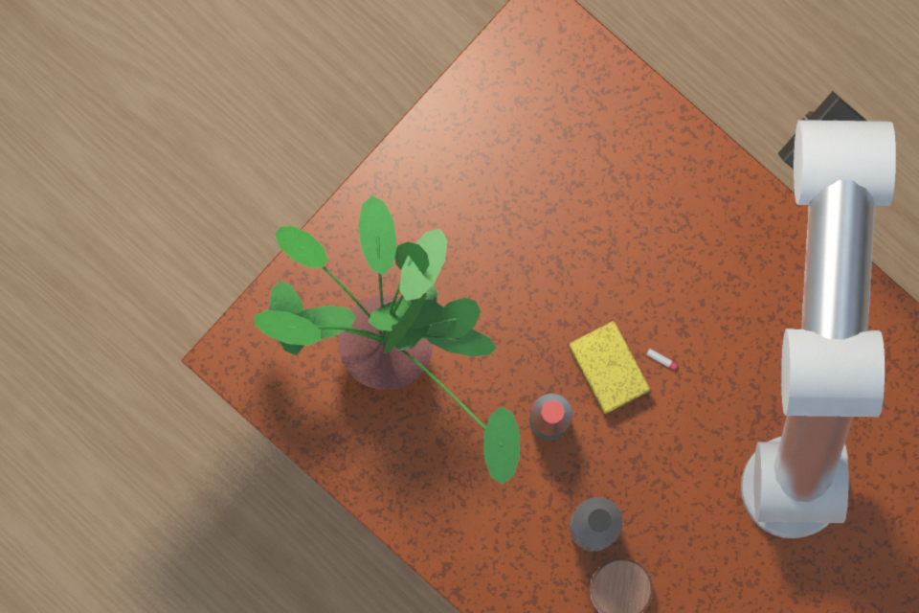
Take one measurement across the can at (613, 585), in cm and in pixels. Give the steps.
Actual span ≈ 8.4 cm
Edges: (590, 585), (652, 585)
Apparent span = 652 - 590 = 62 px
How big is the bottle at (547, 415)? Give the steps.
Actual span ≈ 5.2 cm
Edges: (532, 408), (568, 425)
Apparent span = √((568 - 532)² + (425 - 408)²) = 40 px
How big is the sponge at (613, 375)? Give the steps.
Actual span ≈ 10.8 cm
Edges: (590, 332), (627, 402)
Apparent span = √((627 - 590)² + (402 - 332)²) = 79 px
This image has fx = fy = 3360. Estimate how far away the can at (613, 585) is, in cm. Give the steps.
Distance from the camera = focal length × actual span / apparent span = 3360 × 8.4 / 62 = 455.2 cm
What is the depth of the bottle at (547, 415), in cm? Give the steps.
Distance from the camera = focal length × actual span / apparent span = 3360 × 5.2 / 40 = 436.8 cm
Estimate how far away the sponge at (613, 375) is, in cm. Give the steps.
Distance from the camera = focal length × actual span / apparent span = 3360 × 10.8 / 79 = 459.3 cm
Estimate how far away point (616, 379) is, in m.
4.561
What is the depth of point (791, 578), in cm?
457.0
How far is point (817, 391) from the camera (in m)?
4.072
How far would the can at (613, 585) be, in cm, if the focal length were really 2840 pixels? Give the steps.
Distance from the camera = focal length × actual span / apparent span = 2840 × 8.4 / 62 = 384.8 cm
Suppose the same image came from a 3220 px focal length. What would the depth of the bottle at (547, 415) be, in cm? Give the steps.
Distance from the camera = focal length × actual span / apparent span = 3220 × 5.2 / 40 = 418.6 cm
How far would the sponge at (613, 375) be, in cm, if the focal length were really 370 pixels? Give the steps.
Distance from the camera = focal length × actual span / apparent span = 370 × 10.8 / 79 = 50.6 cm
